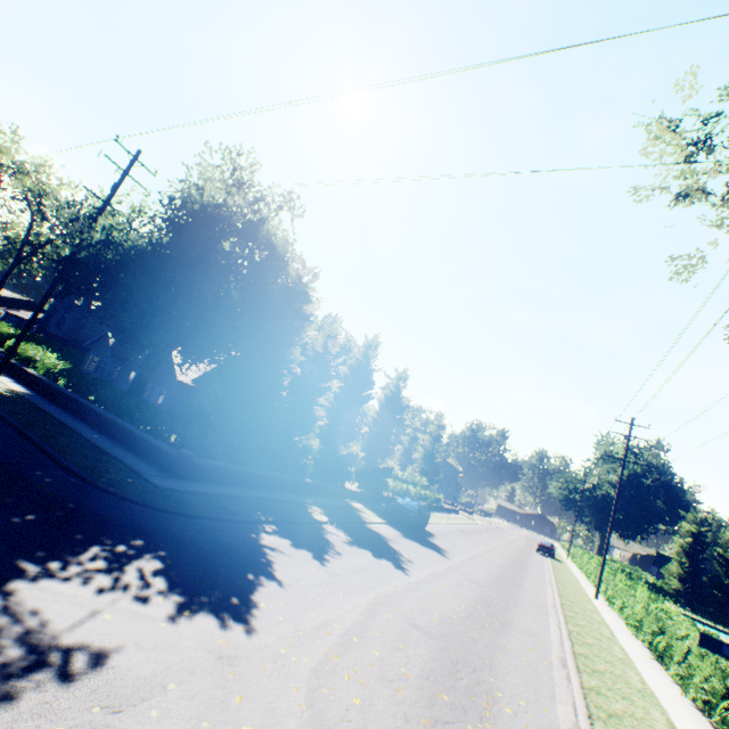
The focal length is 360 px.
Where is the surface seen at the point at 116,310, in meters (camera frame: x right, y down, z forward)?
(-11.49, -2.51, 16.91)

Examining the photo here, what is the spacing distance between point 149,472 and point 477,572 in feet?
48.3

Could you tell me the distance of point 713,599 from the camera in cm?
4275

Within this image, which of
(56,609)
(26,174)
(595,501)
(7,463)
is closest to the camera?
(56,609)

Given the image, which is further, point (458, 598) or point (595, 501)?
point (595, 501)

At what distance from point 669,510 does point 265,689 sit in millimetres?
87169

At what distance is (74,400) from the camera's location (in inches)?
657

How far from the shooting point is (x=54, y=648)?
154 inches

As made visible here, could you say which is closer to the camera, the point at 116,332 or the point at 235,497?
the point at 235,497

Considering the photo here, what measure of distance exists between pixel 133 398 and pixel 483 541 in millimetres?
28719

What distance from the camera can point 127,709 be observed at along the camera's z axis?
3562 millimetres

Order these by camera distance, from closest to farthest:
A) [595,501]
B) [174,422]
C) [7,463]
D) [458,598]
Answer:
1. [7,463]
2. [458,598]
3. [174,422]
4. [595,501]

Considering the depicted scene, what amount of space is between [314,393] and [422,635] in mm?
13233

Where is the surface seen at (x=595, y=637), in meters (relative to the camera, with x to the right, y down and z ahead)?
(8.30, 9.82, 13.12)

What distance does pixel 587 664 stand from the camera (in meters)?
9.84

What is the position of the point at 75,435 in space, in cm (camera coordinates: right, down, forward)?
(-1009, 249, 1273)

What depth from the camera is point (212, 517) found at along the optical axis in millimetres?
9898

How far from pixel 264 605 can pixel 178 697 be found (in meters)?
2.69

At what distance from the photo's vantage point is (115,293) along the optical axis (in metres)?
17.3

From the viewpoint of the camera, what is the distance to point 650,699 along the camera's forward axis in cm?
909

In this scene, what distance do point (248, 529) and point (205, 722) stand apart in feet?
22.9

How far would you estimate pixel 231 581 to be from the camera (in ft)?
22.7

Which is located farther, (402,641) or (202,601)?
(402,641)
